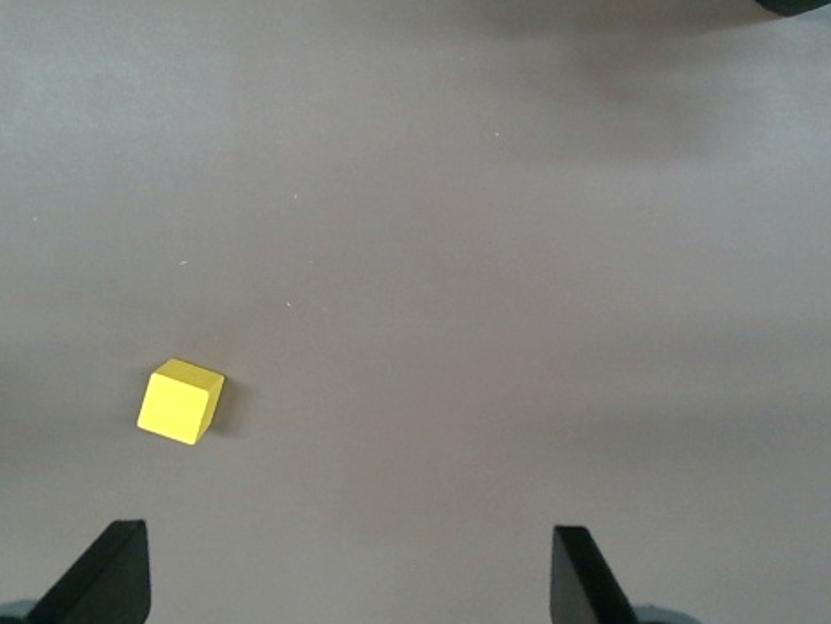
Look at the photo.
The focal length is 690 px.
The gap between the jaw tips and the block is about 43 cm.
